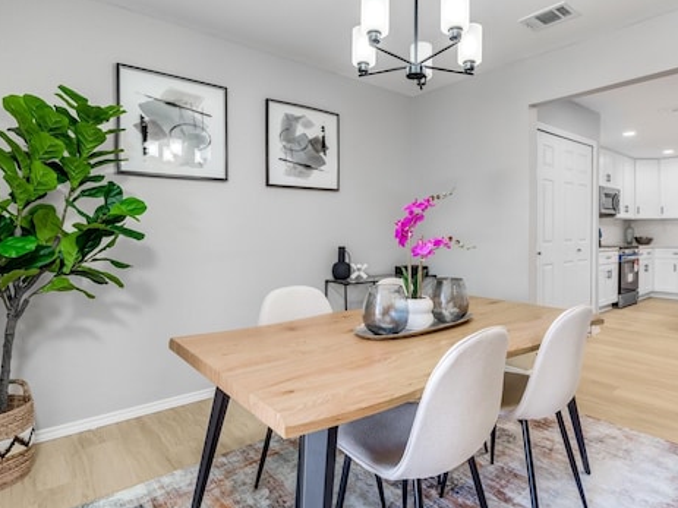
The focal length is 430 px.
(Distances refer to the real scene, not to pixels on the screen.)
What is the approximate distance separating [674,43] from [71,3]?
11.6 ft

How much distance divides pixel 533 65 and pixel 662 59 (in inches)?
35.4

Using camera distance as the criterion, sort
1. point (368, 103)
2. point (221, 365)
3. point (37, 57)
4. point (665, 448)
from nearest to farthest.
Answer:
point (221, 365) → point (665, 448) → point (37, 57) → point (368, 103)

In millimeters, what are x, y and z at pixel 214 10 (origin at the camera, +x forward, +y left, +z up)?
(2675, 758, 1509)

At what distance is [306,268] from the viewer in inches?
140

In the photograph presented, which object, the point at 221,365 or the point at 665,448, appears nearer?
the point at 221,365

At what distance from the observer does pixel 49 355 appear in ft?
8.54

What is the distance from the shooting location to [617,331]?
444 centimetres

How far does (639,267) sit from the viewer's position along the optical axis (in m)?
6.15

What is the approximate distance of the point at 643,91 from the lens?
11.6ft

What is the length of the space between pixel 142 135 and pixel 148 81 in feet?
1.14

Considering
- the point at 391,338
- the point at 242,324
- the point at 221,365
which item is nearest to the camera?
the point at 221,365

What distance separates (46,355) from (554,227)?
4096 millimetres

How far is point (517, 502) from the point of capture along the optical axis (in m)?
1.78

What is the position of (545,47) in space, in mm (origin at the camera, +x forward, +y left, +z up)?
(2888, -1509, 1510)

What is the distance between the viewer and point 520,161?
3217mm

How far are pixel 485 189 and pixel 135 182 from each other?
260 centimetres

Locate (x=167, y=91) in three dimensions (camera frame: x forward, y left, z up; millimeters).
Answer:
(2854, 1091, 1057)

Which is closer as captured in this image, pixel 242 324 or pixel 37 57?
pixel 37 57

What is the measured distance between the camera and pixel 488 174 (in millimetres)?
3465

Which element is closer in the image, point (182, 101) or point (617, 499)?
point (617, 499)

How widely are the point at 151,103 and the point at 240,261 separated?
3.88ft

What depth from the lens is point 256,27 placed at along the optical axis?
113 inches
